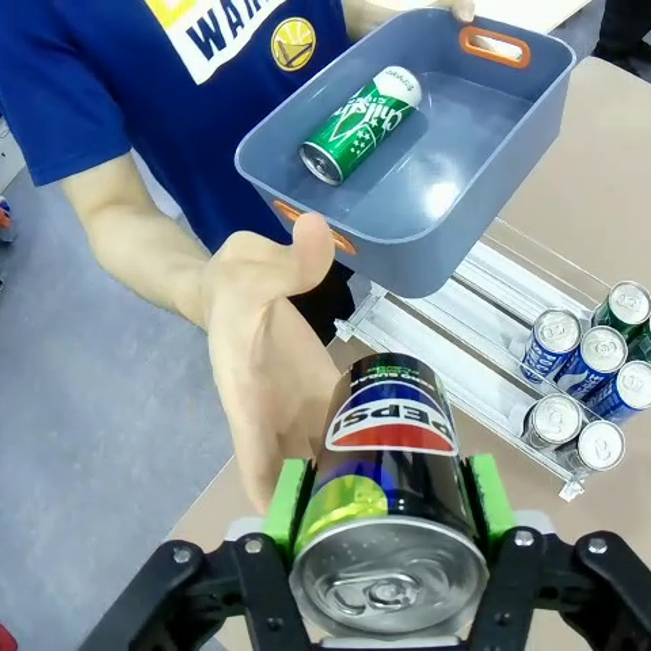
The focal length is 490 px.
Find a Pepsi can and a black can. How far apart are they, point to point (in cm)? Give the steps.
Pepsi can: pixel (598, 358), depth: about 47.8 cm
Black can: pixel (391, 563), depth: about 10.2 cm
Difference across the image: about 21.8 cm
Depth difference = 47.8 - 10.2 = 37.6 cm
Total distance = sqrt(difference across the image^2 + depth difference^2) = sqrt(21.8^2 + 37.6^2) = 43.5 cm
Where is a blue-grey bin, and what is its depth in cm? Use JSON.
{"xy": [411, 210], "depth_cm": 43.9}
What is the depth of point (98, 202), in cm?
40.6
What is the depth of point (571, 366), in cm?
52.6
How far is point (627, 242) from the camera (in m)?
0.672
